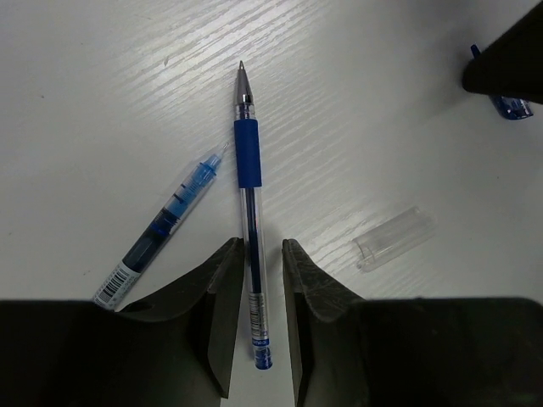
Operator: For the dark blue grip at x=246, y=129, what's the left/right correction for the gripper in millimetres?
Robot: 6 mm left
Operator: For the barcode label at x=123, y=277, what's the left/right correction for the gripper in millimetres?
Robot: 55 mm left
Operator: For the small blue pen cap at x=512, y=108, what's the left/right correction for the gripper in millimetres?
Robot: 133 mm right
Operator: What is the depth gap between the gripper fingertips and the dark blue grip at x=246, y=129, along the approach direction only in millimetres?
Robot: 33 mm
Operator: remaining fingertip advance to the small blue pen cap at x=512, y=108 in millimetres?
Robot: 70 mm
